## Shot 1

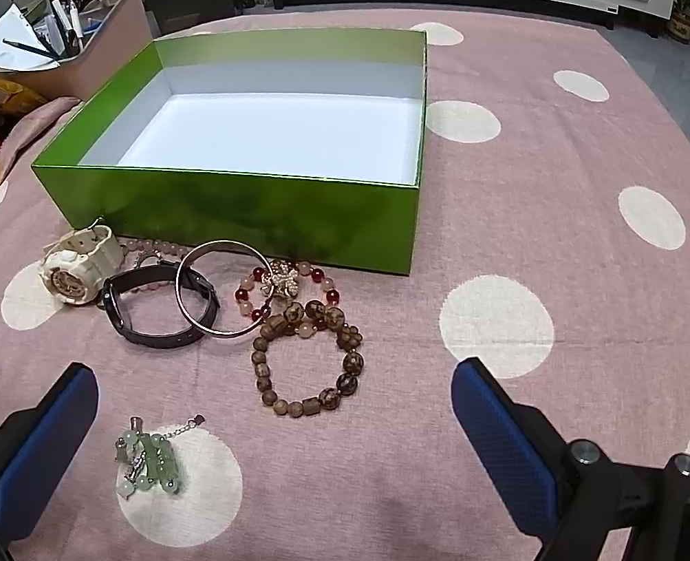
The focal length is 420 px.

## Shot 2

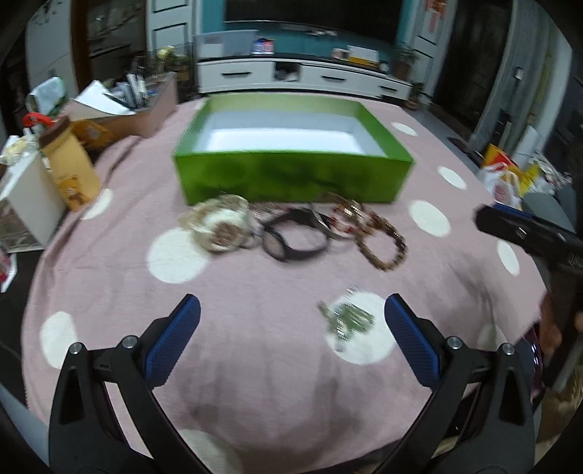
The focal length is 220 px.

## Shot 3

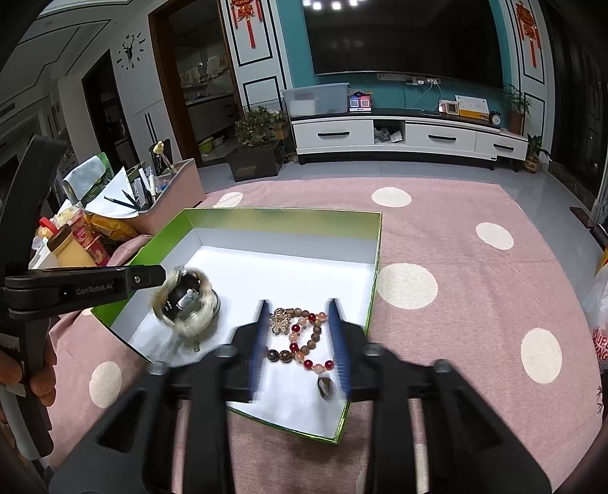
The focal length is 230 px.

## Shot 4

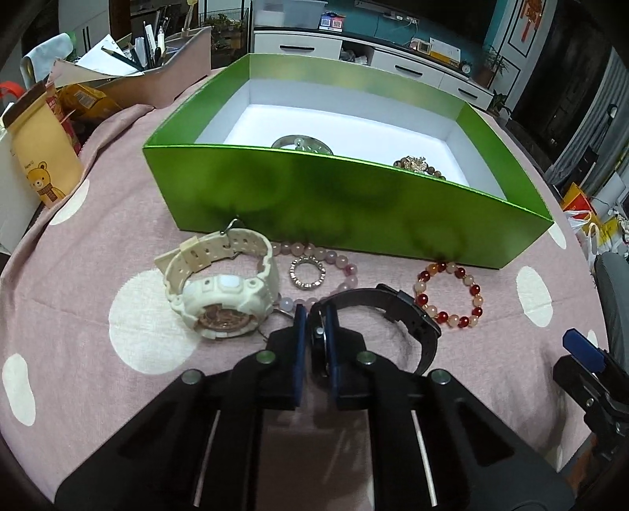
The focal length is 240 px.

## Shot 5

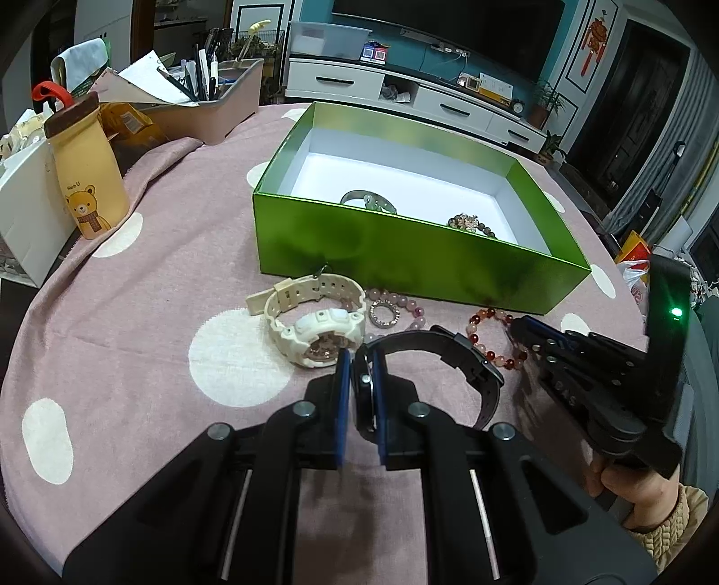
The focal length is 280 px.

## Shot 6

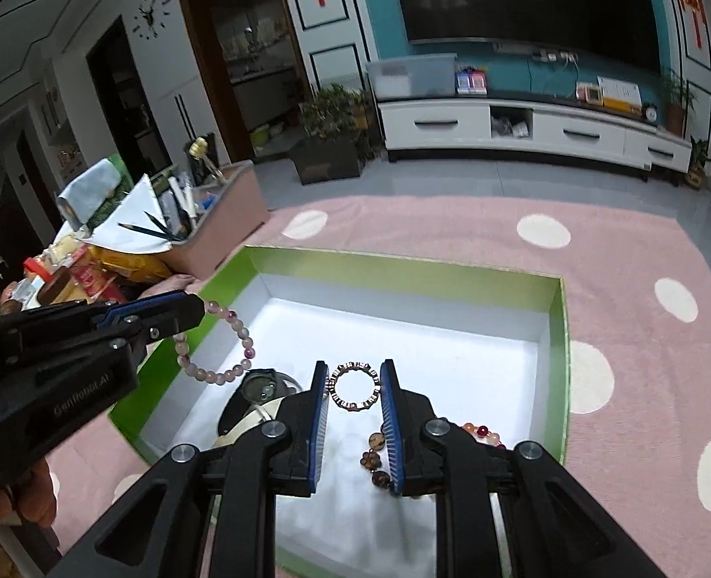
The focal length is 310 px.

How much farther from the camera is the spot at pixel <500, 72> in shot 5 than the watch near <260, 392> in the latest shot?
1269 mm.
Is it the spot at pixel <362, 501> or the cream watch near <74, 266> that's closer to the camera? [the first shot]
The spot at pixel <362, 501>.
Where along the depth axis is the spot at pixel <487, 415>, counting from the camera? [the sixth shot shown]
189 mm.
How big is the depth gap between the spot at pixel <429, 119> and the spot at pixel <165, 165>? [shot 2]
1738 mm.
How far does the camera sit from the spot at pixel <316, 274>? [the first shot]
264 mm.
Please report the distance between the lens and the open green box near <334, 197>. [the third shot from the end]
121 mm.
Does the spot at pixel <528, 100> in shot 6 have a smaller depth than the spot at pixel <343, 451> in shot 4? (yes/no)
No.
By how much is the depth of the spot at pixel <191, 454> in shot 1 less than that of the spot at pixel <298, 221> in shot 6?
243 mm.
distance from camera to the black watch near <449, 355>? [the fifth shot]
132 mm.
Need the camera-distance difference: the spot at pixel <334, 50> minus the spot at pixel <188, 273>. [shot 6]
1121 mm.
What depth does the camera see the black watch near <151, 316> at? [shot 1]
254 mm.
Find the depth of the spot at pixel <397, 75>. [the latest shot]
1343 mm.
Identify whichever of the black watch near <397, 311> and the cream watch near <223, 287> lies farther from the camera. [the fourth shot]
The black watch.
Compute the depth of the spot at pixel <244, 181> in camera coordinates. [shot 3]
1759 mm.
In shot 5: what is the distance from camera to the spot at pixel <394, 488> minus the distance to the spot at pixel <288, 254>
-55 mm.
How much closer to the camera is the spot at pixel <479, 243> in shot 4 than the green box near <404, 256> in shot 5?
38 mm.
